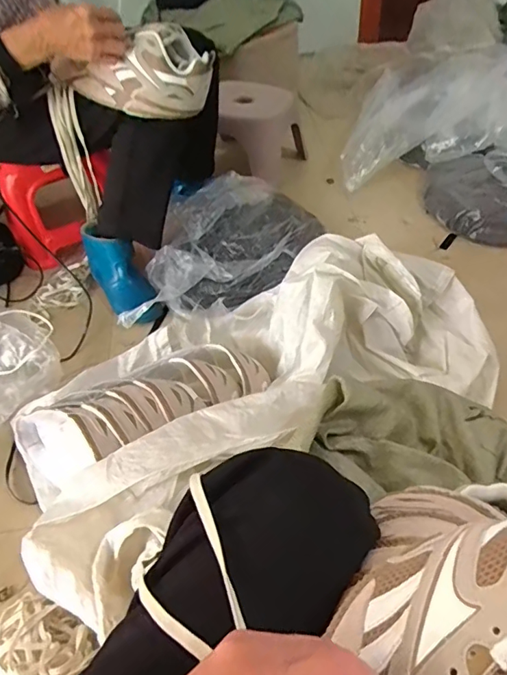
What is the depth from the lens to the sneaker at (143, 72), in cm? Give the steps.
Edges: (50, 66), (213, 73)
Actual size parallel to the image plane ≈ 27.8 cm
Size in pixels = √((213 − 50)² + (73 − 66)²) = 163 px
Focal length ≈ 490 px
Distance = focal length × actual size / size in pixels = 490 × 27.8 / 163 = 83.6 cm
